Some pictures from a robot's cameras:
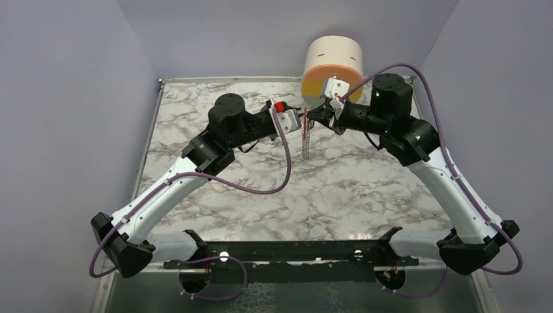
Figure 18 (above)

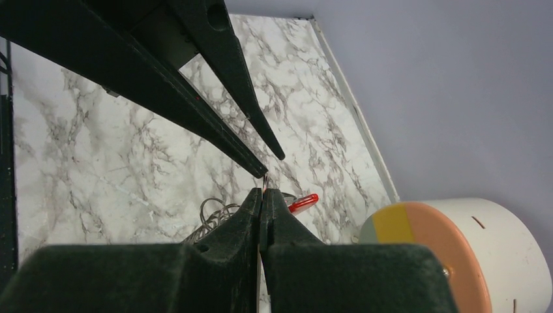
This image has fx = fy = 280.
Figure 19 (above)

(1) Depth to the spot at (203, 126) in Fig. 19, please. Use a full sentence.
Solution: The spot at (203, 126) in Fig. 19 lies at roughly 4.8 inches from the camera.
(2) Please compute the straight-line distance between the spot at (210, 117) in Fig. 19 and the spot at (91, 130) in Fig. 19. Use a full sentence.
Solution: In the real scene, the spot at (210, 117) in Fig. 19 and the spot at (91, 130) in Fig. 19 are separated by 18.8 inches, point to point.
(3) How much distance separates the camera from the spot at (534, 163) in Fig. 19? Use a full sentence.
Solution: The depth of the spot at (534, 163) in Fig. 19 is 17.8 inches.
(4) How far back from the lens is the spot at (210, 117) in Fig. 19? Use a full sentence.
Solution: The distance from the camera to the spot at (210, 117) in Fig. 19 is 5.0 inches.
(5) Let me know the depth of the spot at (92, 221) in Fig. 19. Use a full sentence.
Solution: The z-distance from the camera to the spot at (92, 221) in Fig. 19 is 17.4 inches.
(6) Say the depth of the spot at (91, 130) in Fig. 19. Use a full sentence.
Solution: The image puts the spot at (91, 130) in Fig. 19 at a depth of 19.5 inches.
